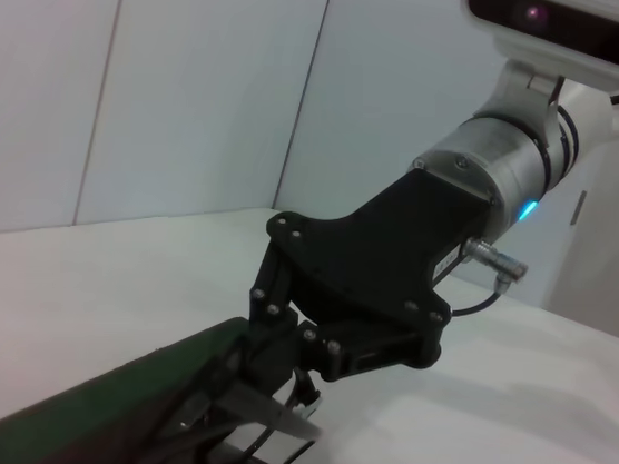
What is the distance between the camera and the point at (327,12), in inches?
approximately 36.5 in
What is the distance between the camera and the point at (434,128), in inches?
approximately 34.7 in
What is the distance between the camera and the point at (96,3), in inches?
approximately 22.3 in
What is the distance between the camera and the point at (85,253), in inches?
approximately 22.8 in
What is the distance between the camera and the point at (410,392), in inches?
approximately 19.3 in
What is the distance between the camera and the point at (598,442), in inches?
approximately 19.6 in
